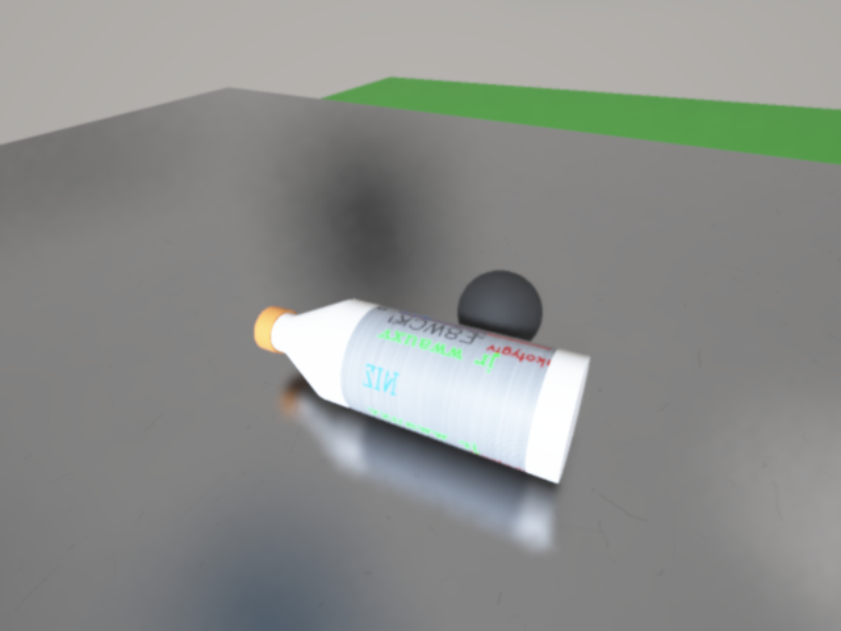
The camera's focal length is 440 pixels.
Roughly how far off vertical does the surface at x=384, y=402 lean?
about 8°

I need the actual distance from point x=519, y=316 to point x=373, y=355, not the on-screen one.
about 9.6 centimeters

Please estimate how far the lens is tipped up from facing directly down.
about 52°

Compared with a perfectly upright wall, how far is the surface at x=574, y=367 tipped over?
about 84°

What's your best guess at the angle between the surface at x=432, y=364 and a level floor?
about 30°

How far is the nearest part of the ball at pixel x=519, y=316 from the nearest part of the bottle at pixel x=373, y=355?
about 1.3 centimeters

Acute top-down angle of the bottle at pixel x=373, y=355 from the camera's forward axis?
about 59°

